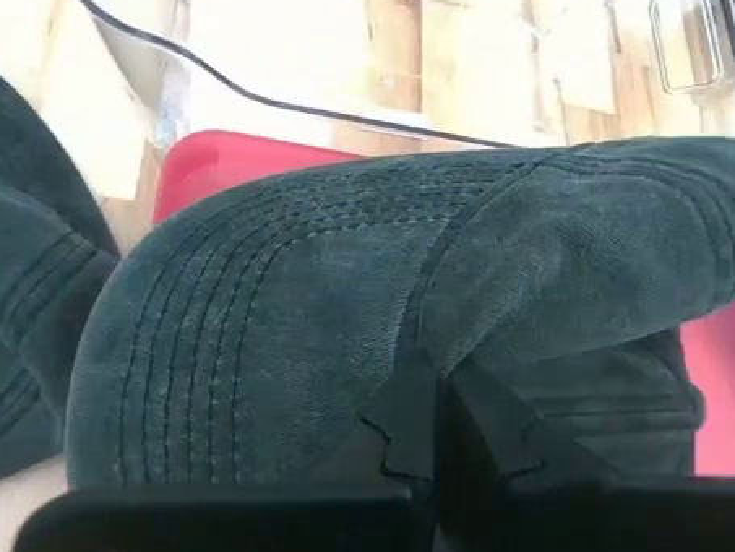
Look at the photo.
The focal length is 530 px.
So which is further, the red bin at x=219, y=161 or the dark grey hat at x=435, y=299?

red bin

